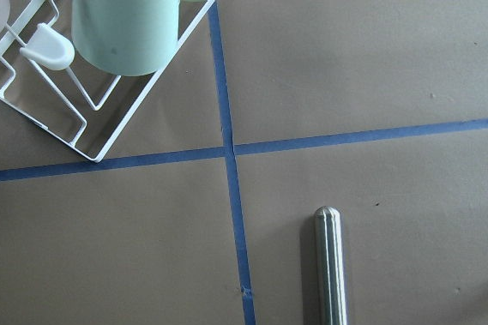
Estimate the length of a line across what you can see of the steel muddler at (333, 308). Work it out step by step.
True span ~ 2.2 cm
Edges: (322, 309), (347, 308)
Apparent span = sqrt((347 - 322)**2 + (309 - 308)**2) = 25 px
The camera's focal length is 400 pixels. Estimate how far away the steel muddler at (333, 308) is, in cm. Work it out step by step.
Depth = focal length * true span / apparent span = 400 * 2.2 / 25 = 35.2 cm
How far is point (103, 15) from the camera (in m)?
0.244
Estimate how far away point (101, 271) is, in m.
0.363
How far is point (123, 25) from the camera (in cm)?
24.7
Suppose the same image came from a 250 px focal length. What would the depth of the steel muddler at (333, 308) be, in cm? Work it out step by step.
Depth = focal length * true span / apparent span = 250 * 2.2 / 25 = 22.0 cm
